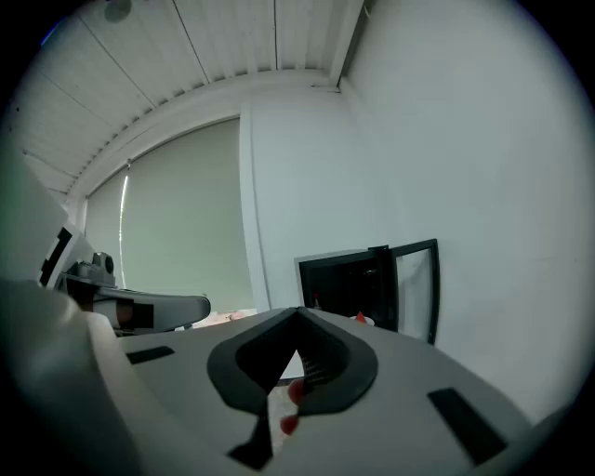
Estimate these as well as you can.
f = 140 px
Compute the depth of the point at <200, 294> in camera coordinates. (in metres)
approximately 0.975 metres

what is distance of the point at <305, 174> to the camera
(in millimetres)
approximately 923 millimetres

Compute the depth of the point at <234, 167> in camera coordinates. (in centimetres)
approximately 102.3 centimetres

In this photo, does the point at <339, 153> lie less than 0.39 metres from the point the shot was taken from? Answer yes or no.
no

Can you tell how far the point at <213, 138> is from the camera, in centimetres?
approximately 106.2 centimetres

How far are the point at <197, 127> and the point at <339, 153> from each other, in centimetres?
approximately 149.3 centimetres

